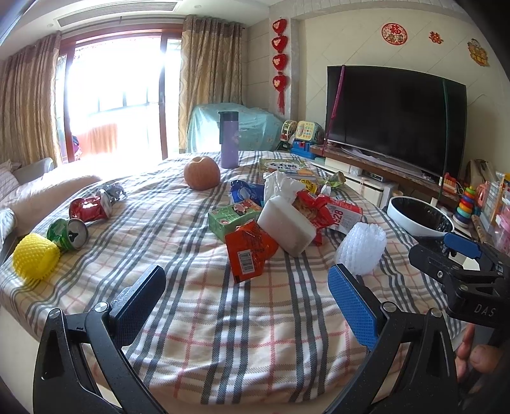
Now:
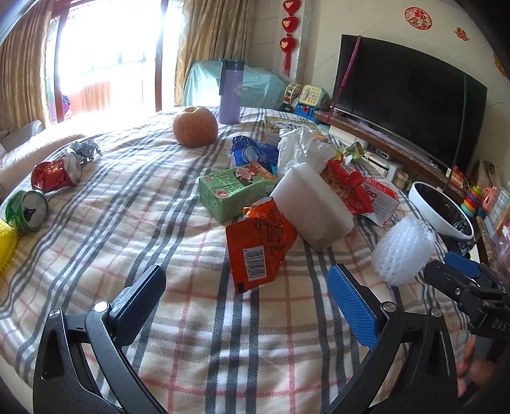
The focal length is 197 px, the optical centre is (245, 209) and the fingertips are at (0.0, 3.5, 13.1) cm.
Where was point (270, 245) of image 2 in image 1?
[254, 249]
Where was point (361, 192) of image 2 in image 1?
[325, 211]
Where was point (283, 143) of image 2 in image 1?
[266, 183]
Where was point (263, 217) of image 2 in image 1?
[248, 230]
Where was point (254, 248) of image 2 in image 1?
[244, 251]
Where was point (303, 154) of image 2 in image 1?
[279, 190]
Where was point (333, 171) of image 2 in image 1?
[302, 199]
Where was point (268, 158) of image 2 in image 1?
[258, 195]
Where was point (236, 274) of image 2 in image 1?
[234, 270]
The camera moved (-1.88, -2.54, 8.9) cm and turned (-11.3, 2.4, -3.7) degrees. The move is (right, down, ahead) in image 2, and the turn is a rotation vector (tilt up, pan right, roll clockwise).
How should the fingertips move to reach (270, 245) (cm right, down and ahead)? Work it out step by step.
In image 1: (254, 249)
Lens distortion: small
Corrected for the turn = (254, 249) rotated by (11.3, -2.4, 3.7) degrees = (244, 210)
Disparity in y = 210 - 245 = -35 px
Pixels from centre = 210 - 209 = 1 px
Depth = (focal length · move down - pixels from centre · move ahead) / disparity = (197 · (-2.54) - 1 · 8.9) / (-35) = (-500.38 - 8.9) / (-35) = -509.28 / (-35) = 14.6 cm
Right of the camera = (x - centre x) · depth / focal length = (270 - 245) · 14.6 / 197 = 1.9 cm
Down from the camera = (y - centre y) · depth / focal length = (245 - 209) · 14.6 / 197 = 2.7 cm
From the fingertips = (right, down, depth) - fingertips = (1.9, 2.7, 14.6) - (0.0, 3.5, 13.1) = (1.9, -0.8, 1.5) cm
Would closing now pinch that exact spot? no
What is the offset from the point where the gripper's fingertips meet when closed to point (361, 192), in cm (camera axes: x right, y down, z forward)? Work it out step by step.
In image 1: (325, 211)
Lens distortion: too large to triangulate
Depth by eye ≈ 18.3 cm
Right of the camera ≈ 12.4 cm
Down from the camera ≈ -1.8 cm
From the fingertips = (right, down, depth) - fingertips = (12.4, -1.8, 18.3) - (0.0, 3.5, 13.1) = (12.4, -5.3, 5.2) cm
Would closing now pinch that exact spot? no
